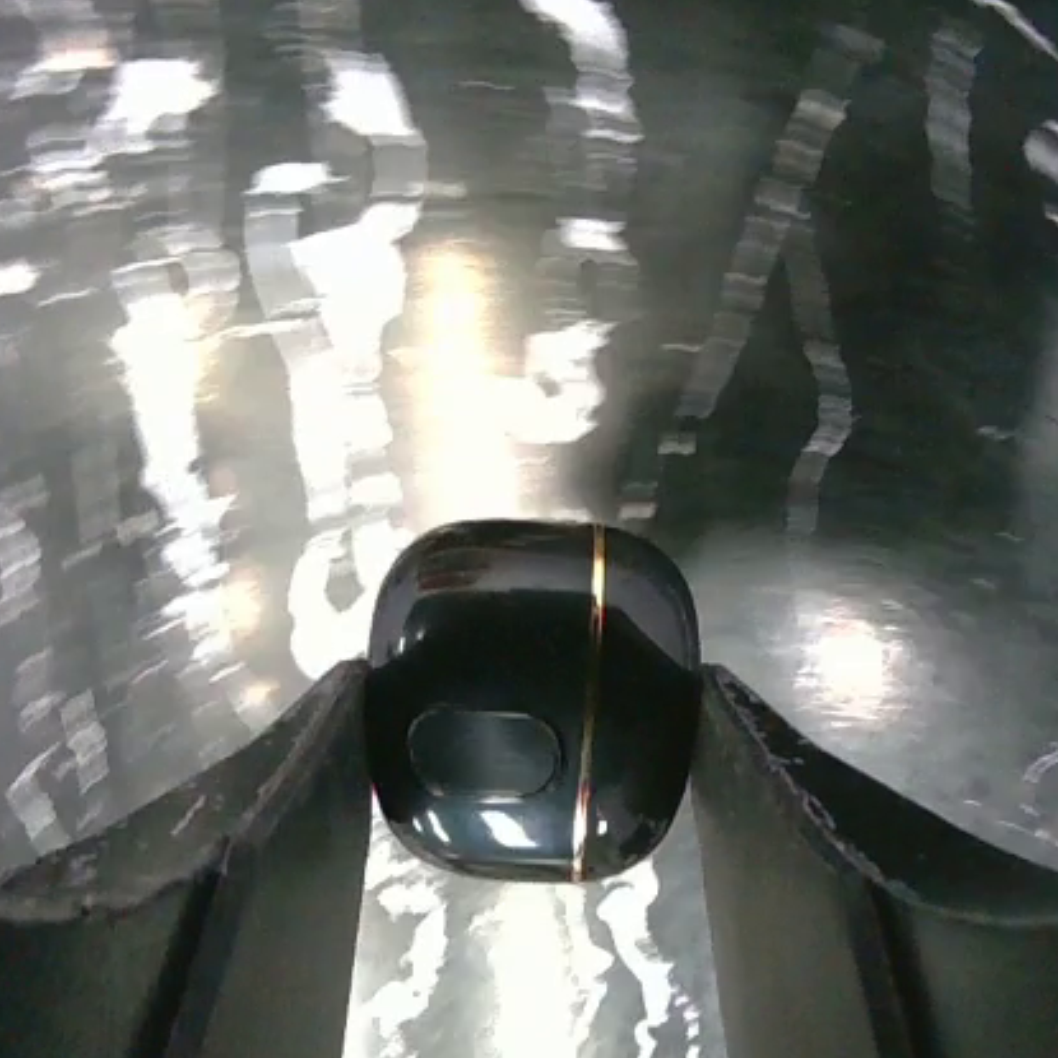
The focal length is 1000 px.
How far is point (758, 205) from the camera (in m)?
0.158
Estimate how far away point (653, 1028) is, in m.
0.226
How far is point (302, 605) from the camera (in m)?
0.212
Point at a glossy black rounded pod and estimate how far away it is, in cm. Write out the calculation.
Pixel: (531, 689)
Opposite edges: (523, 879), (541, 523)
Span in the image = √((541 − 523)² + (879 − 523)²) = 356 px
Physical span ≈ 4.8 cm
Depth = focal length × physical span / span in the image = 1000 × 4.8 / 356 = 13.5 cm
